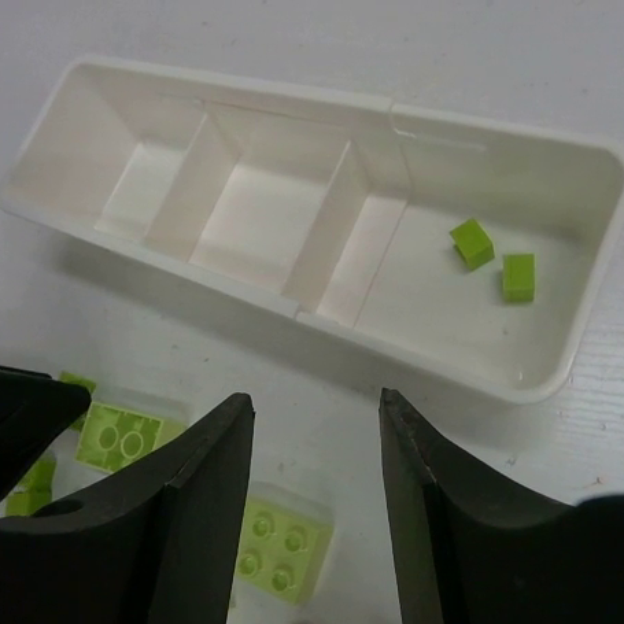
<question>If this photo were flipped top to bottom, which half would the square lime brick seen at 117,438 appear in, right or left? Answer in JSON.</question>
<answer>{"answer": "left"}</answer>
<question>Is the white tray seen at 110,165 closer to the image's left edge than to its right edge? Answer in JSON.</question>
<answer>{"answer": "yes"}</answer>
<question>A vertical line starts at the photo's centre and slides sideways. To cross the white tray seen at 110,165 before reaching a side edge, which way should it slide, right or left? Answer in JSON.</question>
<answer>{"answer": "left"}</answer>
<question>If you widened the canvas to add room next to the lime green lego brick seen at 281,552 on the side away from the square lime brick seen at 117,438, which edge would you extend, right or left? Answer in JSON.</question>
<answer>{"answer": "right"}</answer>
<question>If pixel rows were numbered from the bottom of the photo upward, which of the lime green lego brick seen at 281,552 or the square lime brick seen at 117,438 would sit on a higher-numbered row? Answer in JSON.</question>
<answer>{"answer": "the square lime brick"}</answer>
